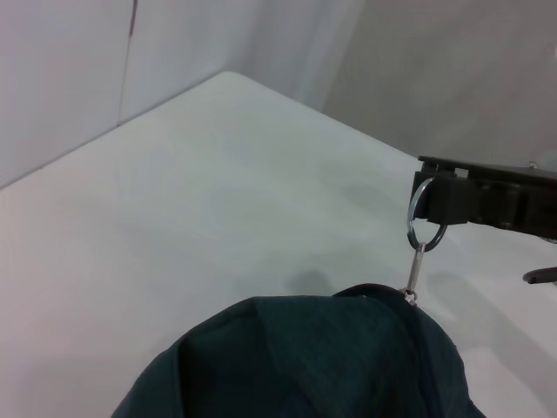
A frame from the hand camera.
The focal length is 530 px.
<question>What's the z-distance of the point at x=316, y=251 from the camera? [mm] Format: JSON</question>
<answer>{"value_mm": 511}</answer>
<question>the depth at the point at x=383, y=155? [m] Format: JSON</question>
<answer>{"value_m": 0.715}</answer>
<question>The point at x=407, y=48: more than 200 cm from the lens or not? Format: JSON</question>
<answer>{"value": false}</answer>
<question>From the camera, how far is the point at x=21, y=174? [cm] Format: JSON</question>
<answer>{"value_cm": 46.3}</answer>
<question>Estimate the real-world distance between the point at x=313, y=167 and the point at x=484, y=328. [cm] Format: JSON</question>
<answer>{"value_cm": 25.7}</answer>
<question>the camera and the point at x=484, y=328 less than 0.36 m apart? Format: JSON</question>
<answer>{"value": false}</answer>
